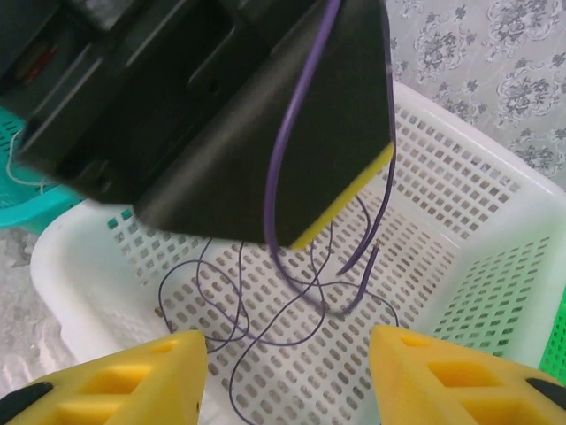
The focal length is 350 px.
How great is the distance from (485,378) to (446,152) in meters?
0.315

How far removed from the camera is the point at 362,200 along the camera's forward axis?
38.4 cm

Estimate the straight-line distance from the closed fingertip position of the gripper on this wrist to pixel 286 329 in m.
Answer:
0.204

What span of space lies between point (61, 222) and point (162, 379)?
0.174m

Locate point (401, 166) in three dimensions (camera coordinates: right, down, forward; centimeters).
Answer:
(12.7, -5.0, 37.3)

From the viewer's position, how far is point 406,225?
375 millimetres

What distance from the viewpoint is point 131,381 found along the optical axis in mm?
72

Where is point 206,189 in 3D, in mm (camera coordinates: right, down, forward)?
(-14, -4, 63)

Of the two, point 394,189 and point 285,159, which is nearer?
point 285,159

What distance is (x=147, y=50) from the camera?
0.179 feet

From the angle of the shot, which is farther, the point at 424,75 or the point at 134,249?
the point at 424,75

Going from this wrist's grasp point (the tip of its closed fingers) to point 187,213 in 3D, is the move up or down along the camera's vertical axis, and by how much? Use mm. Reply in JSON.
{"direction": "up", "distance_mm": 35}

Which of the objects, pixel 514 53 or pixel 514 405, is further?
pixel 514 53

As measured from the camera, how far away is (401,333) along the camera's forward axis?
3.29 inches

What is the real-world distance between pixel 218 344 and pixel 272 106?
0.817ft

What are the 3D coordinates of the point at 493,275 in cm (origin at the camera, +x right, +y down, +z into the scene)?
(18.2, 5.5, 29.9)

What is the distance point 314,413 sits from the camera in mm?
256

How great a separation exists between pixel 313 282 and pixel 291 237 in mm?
245

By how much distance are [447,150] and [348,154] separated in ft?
1.013

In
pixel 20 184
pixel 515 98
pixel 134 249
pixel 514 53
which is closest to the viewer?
pixel 134 249

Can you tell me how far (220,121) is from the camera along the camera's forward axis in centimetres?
6.2

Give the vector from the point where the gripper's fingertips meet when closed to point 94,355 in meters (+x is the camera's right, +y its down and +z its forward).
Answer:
(-0.093, 0.034, 0.072)

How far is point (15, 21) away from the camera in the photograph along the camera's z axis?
0.184 ft

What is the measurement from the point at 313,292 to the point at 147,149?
10.51 inches

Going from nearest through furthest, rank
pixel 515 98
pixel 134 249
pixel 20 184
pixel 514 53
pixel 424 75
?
1. pixel 134 249
2. pixel 20 184
3. pixel 514 53
4. pixel 515 98
5. pixel 424 75

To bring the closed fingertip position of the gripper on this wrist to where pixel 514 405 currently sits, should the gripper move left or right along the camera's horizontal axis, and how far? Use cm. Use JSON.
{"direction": "right", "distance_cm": 3.8}

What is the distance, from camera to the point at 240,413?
9.79 inches
